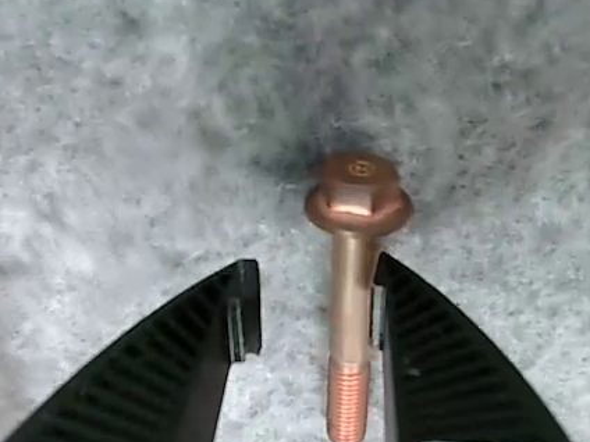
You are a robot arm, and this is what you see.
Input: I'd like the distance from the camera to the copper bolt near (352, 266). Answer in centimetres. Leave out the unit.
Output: 13.2
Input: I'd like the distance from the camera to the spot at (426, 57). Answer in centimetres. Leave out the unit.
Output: 12.0
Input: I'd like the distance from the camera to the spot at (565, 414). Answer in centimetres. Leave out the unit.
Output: 15.8
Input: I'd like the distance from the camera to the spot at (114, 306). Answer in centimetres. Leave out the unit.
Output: 15.0
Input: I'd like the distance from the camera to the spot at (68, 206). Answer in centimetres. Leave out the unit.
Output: 14.0
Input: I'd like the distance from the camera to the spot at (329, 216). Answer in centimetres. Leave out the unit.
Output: 12.7
